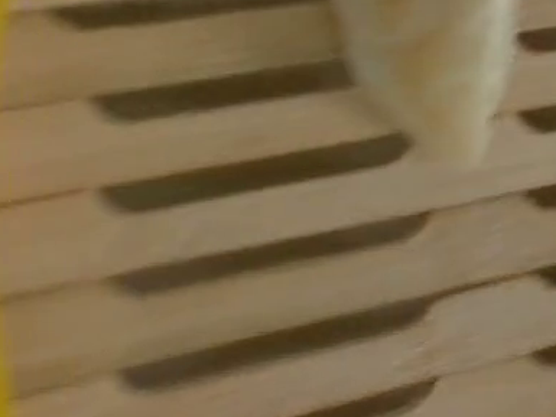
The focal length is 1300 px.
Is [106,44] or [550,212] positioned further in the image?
[550,212]

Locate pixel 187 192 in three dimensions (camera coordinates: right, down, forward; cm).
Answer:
(-1.4, -0.3, 21.0)

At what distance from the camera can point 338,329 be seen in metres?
0.219

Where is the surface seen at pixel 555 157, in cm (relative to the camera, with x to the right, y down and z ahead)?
(4.8, -0.9, 22.2)

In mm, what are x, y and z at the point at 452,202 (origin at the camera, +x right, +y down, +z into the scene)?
(29, -1, 218)

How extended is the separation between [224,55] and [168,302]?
0.040m

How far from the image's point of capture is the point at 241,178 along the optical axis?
213 millimetres

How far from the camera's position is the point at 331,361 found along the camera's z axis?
0.713 feet

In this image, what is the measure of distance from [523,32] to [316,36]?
0.037m

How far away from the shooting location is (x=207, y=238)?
0.210 metres

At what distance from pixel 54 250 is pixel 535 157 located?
8.0 centimetres

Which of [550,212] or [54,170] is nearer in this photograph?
[54,170]

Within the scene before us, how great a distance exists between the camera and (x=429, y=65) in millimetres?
203

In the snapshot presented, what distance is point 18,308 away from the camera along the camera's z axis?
204mm

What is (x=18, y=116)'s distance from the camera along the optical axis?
0.660ft

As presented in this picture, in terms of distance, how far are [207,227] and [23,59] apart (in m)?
0.037

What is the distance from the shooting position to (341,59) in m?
0.210

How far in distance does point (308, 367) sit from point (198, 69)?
0.169ft

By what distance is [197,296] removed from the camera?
21.2 centimetres

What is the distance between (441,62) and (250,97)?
3.2 centimetres
